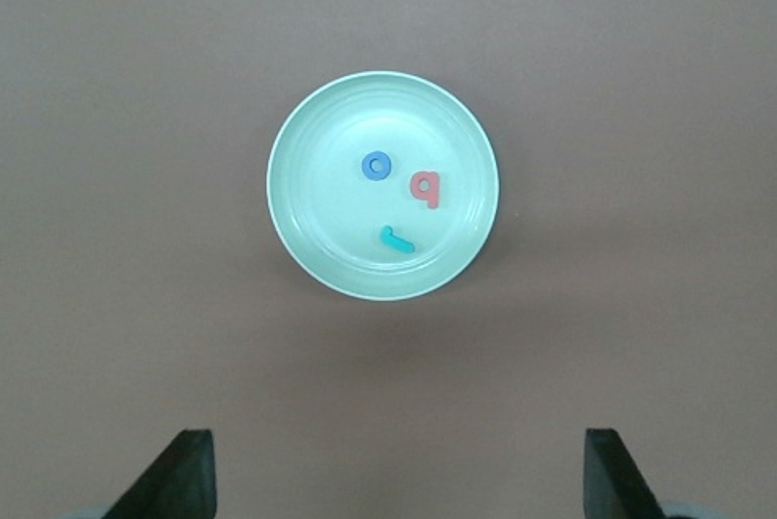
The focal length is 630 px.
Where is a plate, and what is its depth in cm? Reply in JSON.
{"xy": [383, 186], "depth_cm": 55.2}
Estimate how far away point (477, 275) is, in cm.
57.2
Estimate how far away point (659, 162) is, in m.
0.56
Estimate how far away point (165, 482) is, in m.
0.12
